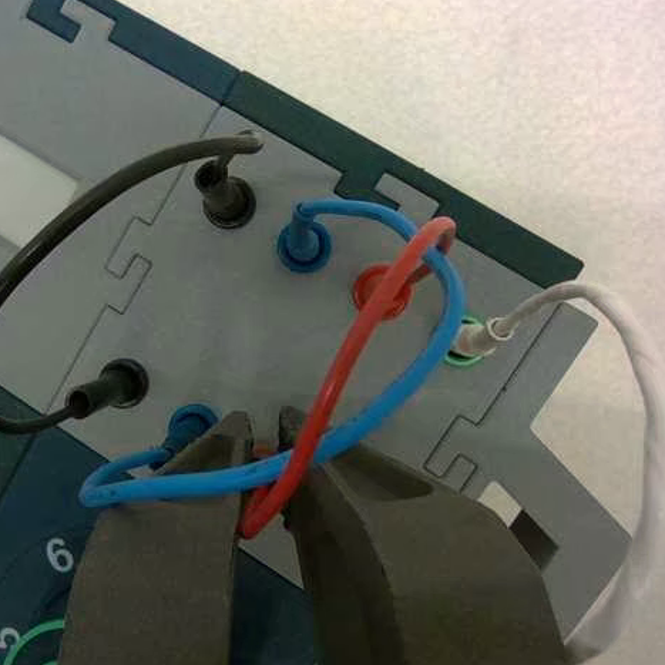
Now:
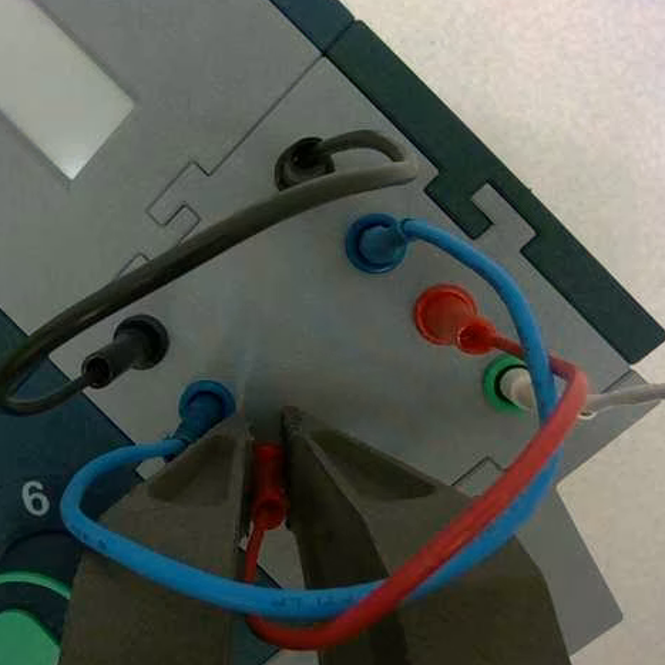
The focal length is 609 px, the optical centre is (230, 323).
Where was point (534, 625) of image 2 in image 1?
on the gripper
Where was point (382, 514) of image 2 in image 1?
on the gripper
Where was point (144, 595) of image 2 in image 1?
on the gripper
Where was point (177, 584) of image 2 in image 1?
on the gripper
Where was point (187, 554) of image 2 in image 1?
on the gripper
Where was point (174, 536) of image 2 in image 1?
on the gripper
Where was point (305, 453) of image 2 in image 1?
on the gripper
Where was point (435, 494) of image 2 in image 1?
on the gripper
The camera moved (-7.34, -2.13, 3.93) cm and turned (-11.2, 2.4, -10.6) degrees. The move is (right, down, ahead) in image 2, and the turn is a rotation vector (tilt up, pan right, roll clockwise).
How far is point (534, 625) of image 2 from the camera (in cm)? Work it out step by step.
In image 1: it moves with the camera, so can't triangulate
Depth ≈ 7.1 cm
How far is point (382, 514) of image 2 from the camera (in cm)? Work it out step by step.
In image 1: it moves with the camera, so can't triangulate
Depth ≈ 8.3 cm
